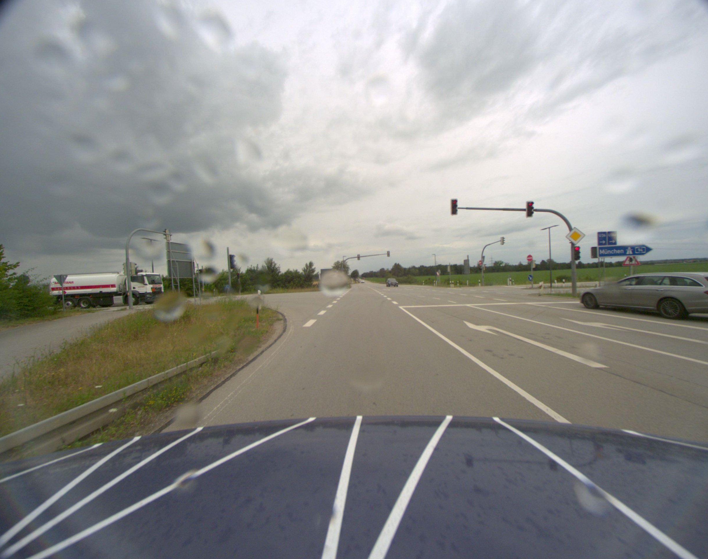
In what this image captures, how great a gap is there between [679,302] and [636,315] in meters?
2.12

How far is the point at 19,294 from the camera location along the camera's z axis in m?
14.1

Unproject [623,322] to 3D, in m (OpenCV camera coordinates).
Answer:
(8.80, 1.41, 8.45)

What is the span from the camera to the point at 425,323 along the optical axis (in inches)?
364

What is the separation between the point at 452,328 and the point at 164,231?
25748 mm

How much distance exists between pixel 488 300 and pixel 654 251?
10841mm

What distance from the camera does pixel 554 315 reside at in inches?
404

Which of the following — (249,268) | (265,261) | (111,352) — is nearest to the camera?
(111,352)

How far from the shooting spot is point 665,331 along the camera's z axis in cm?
708

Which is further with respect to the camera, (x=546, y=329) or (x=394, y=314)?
(x=394, y=314)

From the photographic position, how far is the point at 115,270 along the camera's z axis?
81.5 ft

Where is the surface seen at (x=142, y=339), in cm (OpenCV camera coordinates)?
(-599, 170, 765)

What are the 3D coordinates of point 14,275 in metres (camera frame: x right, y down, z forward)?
(-21.46, -0.22, 17.33)

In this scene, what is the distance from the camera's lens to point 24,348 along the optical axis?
8.26 meters

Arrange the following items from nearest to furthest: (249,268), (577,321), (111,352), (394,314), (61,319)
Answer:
(111,352) → (577,321) → (394,314) → (61,319) → (249,268)

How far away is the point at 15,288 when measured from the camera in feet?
55.1

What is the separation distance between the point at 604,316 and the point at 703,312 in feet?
8.33

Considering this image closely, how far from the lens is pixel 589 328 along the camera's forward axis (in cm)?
775

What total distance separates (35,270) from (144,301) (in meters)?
10.00

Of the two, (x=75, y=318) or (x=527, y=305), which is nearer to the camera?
(x=527, y=305)

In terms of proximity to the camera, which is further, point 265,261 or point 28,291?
point 265,261

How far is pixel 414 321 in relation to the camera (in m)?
9.93

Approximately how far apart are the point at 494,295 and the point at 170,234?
92.8 feet
